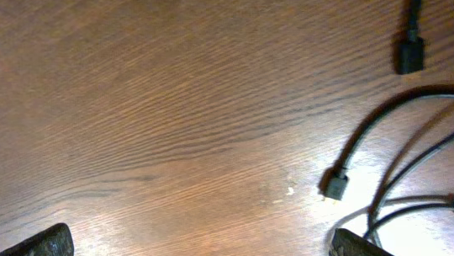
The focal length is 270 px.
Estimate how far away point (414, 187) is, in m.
0.223
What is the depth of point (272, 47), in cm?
19.4
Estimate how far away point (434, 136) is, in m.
0.205
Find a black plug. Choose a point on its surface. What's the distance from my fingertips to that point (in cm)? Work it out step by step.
Where the fingertips would meet: pixel (203, 241), depth ≈ 9.5 cm
Black plug: pixel (410, 58), depth ≈ 18.1 cm
Ahead = object depth − fingertip depth = 18.1 − 9.5 = 8.6 cm
Right of the fingertips ≈ 13.9 cm
Down from the fingertips ≈ -9.0 cm
Total distance = √(ahead² + right² + down²) = √(8.6² + 13.9² + (-9.0)²) = 18.7 cm
